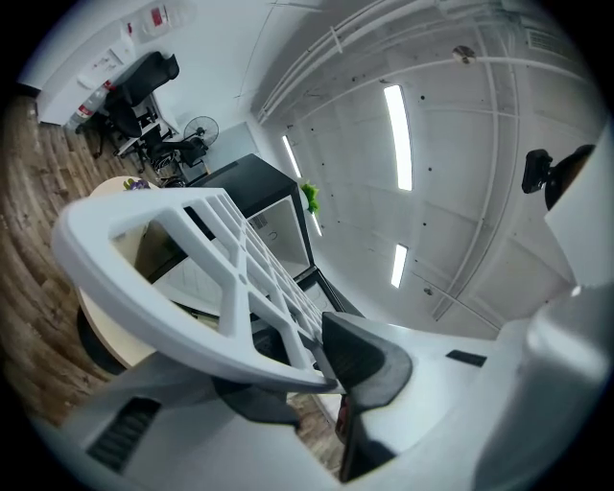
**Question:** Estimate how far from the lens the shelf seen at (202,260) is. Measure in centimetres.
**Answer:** about 5.5 centimetres

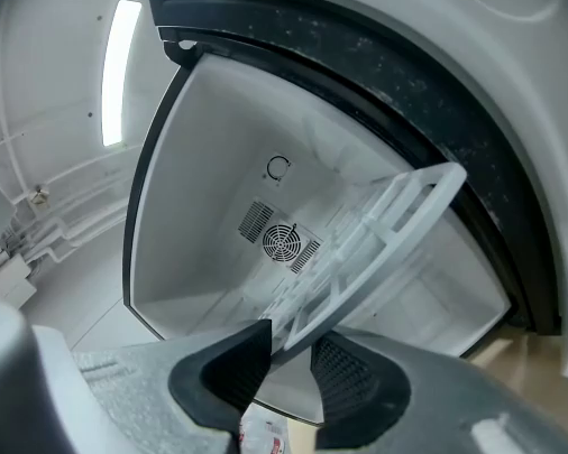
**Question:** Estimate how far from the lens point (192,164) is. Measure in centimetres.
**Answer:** about 19.3 centimetres

